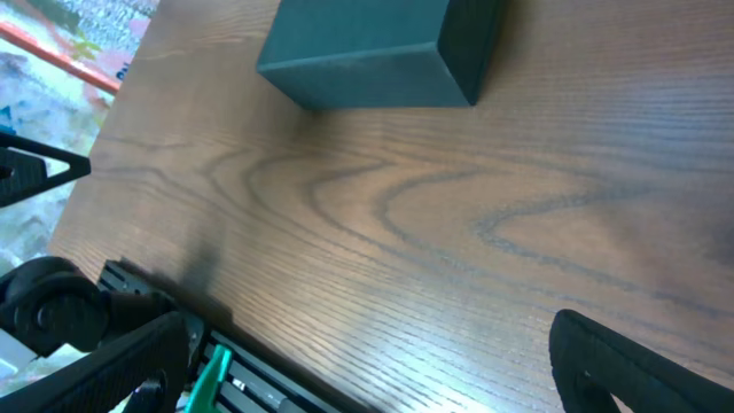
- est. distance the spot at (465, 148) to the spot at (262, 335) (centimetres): 26.5
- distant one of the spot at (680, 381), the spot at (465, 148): spot at (465, 148)
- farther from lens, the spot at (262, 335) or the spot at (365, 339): spot at (262, 335)
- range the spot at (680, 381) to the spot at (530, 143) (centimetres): 24.5
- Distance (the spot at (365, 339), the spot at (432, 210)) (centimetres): 12.0
